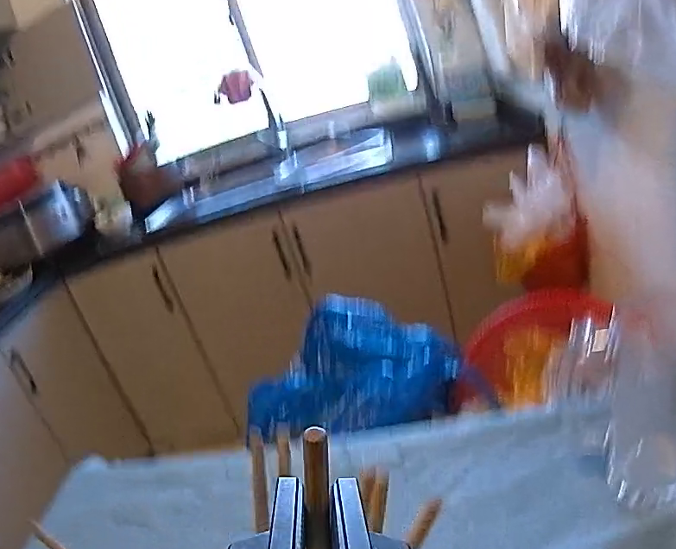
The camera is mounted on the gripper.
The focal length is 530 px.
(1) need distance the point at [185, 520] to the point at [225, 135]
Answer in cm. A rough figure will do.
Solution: roughly 167 centimeters
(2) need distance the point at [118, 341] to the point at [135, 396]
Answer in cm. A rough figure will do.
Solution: roughly 22 centimeters
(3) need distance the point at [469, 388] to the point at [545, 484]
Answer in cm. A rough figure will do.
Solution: roughly 33 centimeters
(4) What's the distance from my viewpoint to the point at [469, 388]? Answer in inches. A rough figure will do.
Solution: Depth: 28 inches.
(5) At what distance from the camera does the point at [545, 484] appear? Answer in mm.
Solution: Maybe 389 millimeters.
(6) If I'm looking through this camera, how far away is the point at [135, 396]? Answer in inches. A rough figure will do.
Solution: The depth is 65 inches.
